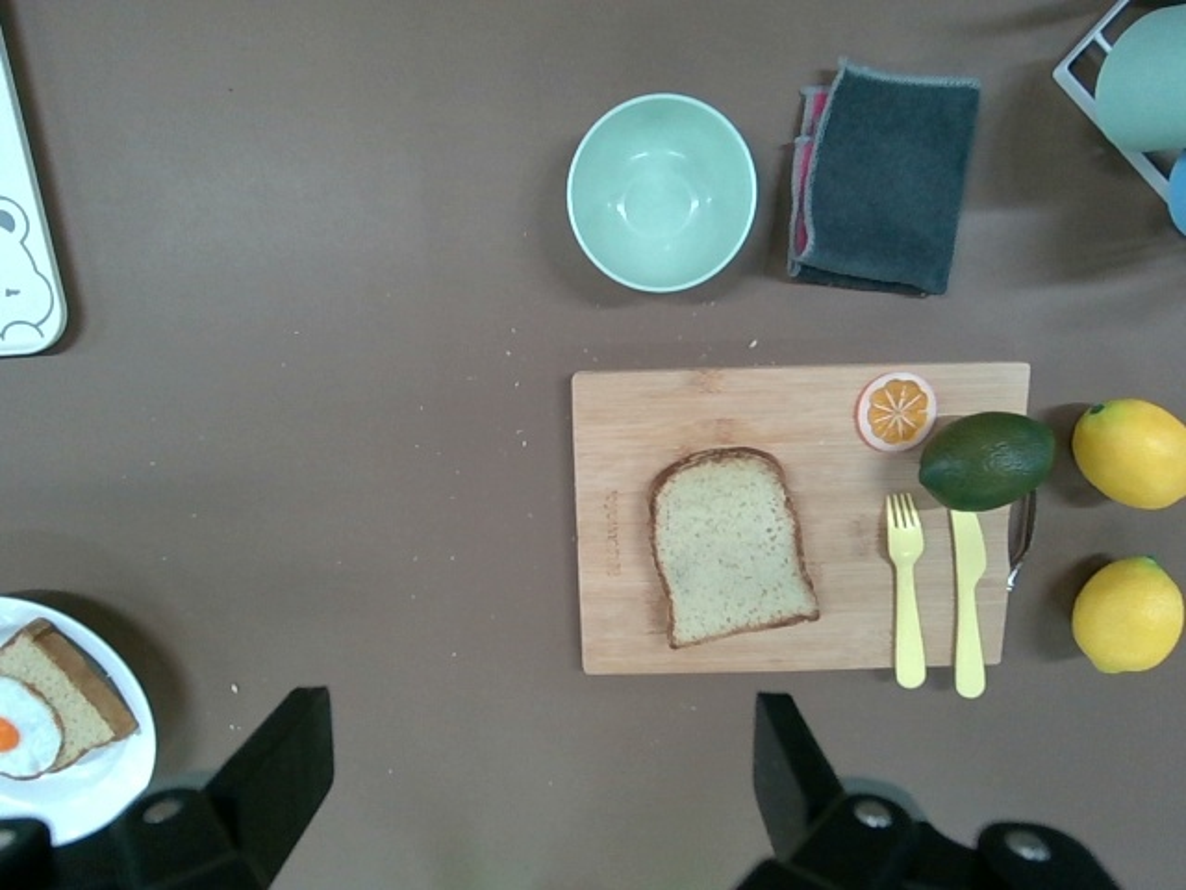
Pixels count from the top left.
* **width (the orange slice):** 0.057m
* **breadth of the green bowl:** 0.120m
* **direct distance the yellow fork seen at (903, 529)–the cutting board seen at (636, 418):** 0.213m
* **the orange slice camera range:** 0.512m
